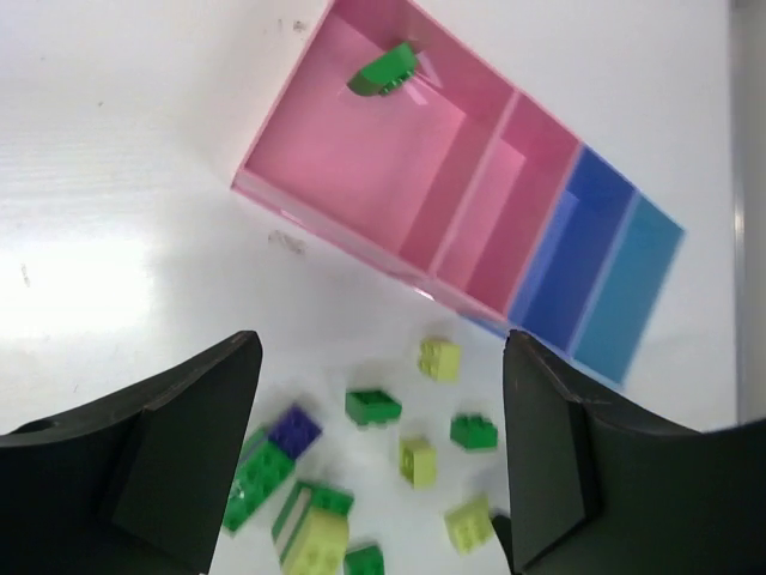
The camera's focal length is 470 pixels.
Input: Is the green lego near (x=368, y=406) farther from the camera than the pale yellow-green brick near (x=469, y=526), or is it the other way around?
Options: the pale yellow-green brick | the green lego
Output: the pale yellow-green brick
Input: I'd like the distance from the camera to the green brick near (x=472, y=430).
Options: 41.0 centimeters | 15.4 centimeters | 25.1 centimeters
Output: 41.0 centimeters
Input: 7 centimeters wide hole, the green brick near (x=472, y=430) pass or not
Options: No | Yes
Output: Yes
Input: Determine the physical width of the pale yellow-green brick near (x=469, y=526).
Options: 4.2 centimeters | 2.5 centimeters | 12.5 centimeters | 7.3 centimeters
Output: 4.2 centimeters
